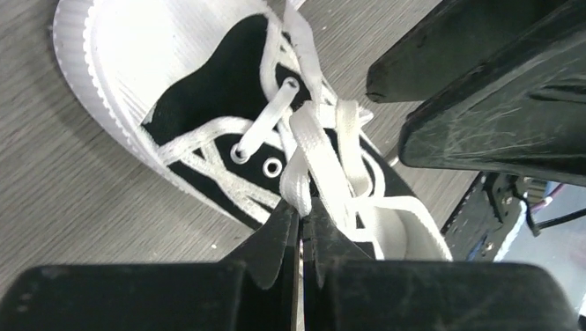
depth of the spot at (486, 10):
12.2 centimetres
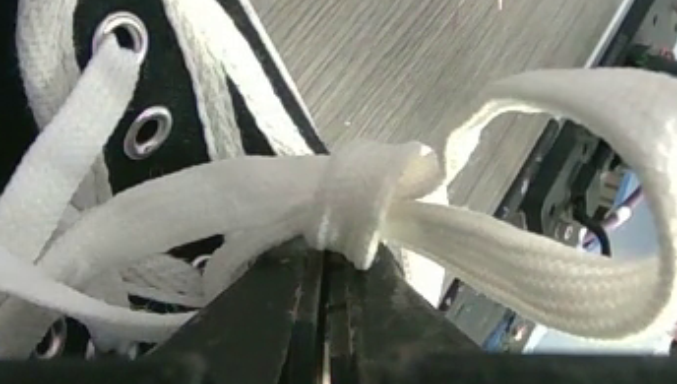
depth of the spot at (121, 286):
11.3 centimetres
